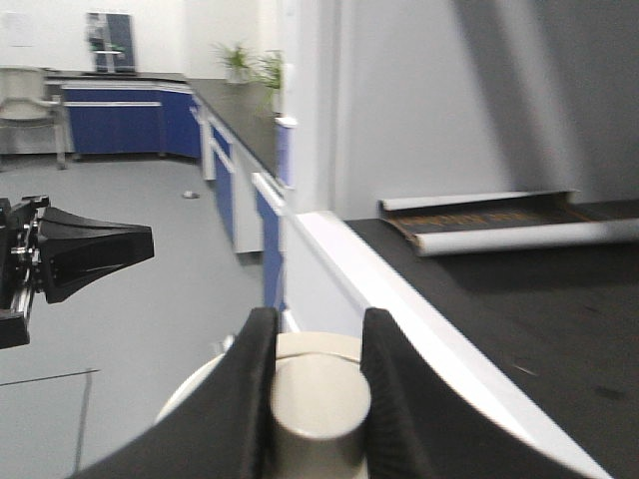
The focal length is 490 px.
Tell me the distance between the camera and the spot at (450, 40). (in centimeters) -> 84.8 cm
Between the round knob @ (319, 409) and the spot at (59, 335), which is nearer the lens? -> The round knob @ (319, 409)
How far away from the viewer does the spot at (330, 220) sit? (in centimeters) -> 82.9 cm
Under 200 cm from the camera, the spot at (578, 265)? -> Yes
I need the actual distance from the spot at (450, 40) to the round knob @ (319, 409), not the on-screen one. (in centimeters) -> 85.2 cm
